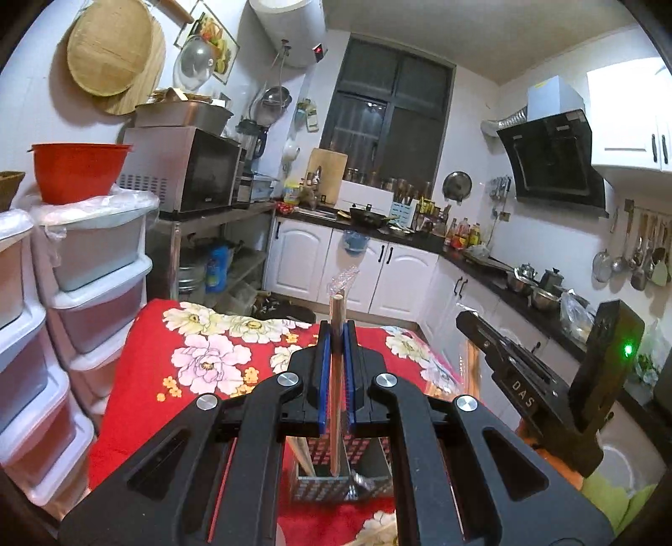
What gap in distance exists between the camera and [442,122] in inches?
84.29

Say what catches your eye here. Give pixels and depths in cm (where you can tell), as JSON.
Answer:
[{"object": "red basin", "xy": [78, 170]}, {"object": "microwave", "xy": [185, 168], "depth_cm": 60.9}, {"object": "range hood", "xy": [555, 156]}, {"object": "red floral tablecloth", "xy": [189, 361], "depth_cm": 42.9}, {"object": "perforated metal utensil holder", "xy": [319, 487], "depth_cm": 21.9}]

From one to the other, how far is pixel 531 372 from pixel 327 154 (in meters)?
2.294

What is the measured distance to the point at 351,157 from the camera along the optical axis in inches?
91.37

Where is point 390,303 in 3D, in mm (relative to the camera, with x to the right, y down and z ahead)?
(429, 277, 1973)

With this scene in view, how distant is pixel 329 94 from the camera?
2000 millimetres

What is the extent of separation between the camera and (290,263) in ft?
6.167

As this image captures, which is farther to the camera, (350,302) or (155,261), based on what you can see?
(350,302)

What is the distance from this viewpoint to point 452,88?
196.1 centimetres

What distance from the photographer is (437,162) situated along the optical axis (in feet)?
7.238

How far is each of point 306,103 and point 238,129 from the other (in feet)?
3.623

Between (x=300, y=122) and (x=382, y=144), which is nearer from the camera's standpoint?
(x=300, y=122)

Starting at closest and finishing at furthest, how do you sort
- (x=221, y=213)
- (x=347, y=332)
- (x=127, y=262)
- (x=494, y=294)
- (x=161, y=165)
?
1. (x=347, y=332)
2. (x=127, y=262)
3. (x=161, y=165)
4. (x=221, y=213)
5. (x=494, y=294)

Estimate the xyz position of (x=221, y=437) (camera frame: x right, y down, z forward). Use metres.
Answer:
(-0.034, 0.052, 0.061)

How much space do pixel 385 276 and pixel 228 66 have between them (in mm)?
1790

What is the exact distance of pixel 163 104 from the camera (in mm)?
556

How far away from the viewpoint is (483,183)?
2.162m

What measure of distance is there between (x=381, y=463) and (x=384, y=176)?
238.2 cm
